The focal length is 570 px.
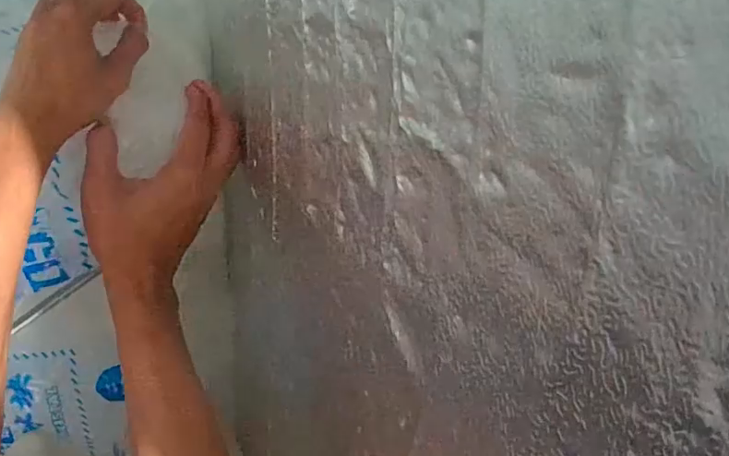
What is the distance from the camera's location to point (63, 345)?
486mm

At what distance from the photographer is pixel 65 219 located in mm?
358

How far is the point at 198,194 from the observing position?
385 millimetres

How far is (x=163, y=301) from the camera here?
1.182 feet

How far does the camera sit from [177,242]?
14.72 inches

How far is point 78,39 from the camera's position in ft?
1.074

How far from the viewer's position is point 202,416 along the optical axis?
0.332m

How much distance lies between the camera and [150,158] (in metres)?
0.364

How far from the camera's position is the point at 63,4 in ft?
1.093

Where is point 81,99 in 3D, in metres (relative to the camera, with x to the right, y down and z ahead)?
(-0.174, -0.089, 0.328)
